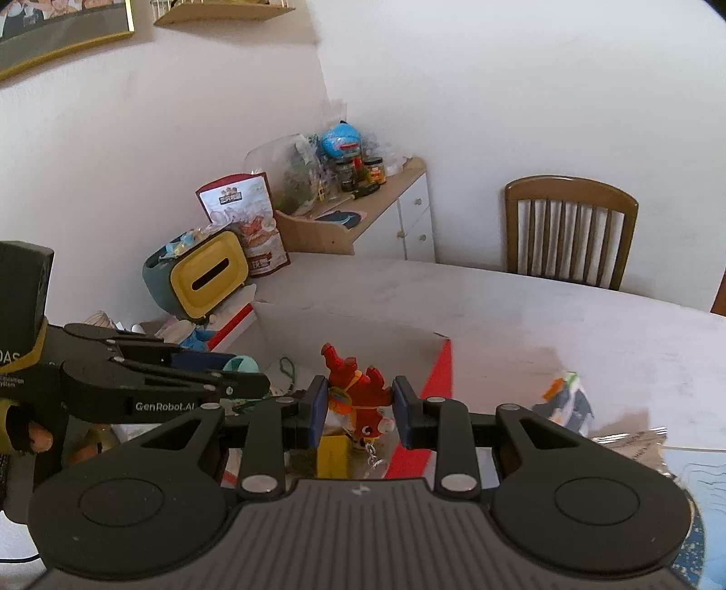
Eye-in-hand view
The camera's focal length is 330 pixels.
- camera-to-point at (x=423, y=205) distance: 116 cm
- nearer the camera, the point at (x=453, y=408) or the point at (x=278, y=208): The point at (x=453, y=408)
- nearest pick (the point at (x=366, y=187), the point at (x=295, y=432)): The point at (x=295, y=432)
